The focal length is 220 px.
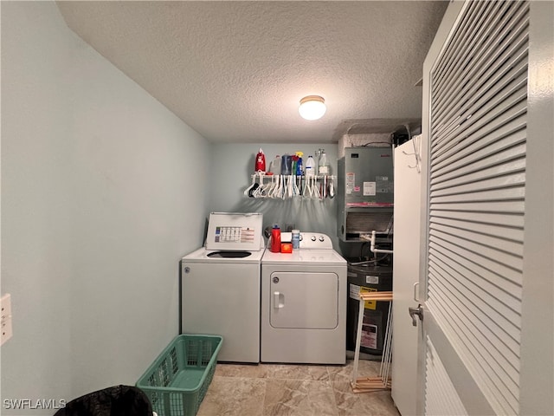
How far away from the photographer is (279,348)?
206 cm

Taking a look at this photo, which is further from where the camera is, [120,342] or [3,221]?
[120,342]

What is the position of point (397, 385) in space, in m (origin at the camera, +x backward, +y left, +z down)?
(-1.53, -0.82, 1.20)

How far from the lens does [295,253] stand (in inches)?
95.3

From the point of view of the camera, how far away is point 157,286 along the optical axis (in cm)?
170

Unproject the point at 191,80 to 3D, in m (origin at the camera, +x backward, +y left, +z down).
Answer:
(-1.38, 0.52, -0.78)

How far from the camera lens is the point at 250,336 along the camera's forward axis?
80.7 inches

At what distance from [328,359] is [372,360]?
1.57 ft

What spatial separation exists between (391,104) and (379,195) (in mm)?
922

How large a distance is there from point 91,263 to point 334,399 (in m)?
1.89

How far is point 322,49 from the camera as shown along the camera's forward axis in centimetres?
109

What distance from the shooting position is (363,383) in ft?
5.90

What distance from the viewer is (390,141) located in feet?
8.02

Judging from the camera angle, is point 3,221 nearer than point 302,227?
Yes

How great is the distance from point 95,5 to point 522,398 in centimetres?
169

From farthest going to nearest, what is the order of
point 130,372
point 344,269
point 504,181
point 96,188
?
1. point 344,269
2. point 130,372
3. point 96,188
4. point 504,181

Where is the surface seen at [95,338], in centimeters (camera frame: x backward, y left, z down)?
(-112, 91, 65)

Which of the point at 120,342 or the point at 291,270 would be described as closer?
the point at 120,342

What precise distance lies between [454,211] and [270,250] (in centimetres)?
194

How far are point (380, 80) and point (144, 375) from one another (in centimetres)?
241

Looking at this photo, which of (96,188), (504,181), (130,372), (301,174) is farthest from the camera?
(301,174)

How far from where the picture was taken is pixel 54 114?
897 millimetres

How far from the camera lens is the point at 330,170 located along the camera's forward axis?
281 cm
